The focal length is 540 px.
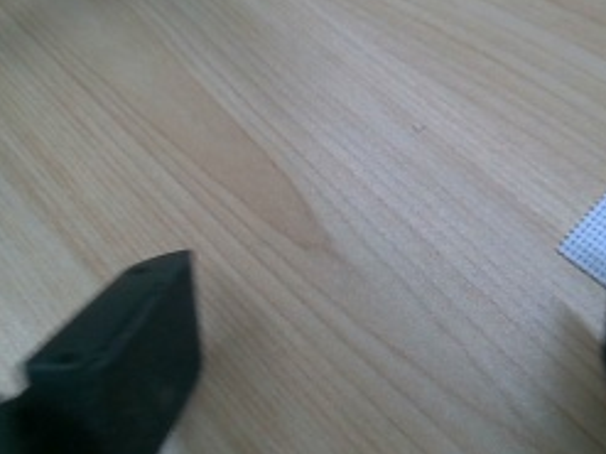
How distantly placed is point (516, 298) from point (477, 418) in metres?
0.025

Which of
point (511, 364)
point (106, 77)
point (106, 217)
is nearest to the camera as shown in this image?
point (511, 364)

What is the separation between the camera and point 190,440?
0.096 metres

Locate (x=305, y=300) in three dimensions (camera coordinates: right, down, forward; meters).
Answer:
(0.001, 0.015, 0.107)

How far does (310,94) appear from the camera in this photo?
133 mm

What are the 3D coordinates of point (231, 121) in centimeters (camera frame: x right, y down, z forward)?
(-1.7, -2.5, 13.1)

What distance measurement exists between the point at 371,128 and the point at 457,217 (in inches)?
1.19

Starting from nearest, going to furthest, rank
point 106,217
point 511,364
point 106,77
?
point 511,364 → point 106,217 → point 106,77

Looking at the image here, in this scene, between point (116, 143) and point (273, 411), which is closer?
point (273, 411)

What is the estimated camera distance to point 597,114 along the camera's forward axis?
12.3 centimetres

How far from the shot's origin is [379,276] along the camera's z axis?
108 millimetres

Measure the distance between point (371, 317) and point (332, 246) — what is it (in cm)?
1.8

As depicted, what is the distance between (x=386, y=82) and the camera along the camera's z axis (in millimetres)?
133

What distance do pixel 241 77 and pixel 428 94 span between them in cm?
4.7

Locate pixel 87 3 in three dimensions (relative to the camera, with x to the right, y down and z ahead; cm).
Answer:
(-5.9, -6.2, 15.6)

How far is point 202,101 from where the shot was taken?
135 millimetres

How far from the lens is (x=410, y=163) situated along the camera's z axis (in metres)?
0.121

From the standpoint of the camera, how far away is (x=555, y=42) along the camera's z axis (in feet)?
0.444

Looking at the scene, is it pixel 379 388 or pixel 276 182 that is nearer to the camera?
pixel 379 388

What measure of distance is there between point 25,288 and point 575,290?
0.365 feet

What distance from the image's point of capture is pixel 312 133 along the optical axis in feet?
0.416

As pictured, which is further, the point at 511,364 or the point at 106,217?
the point at 106,217
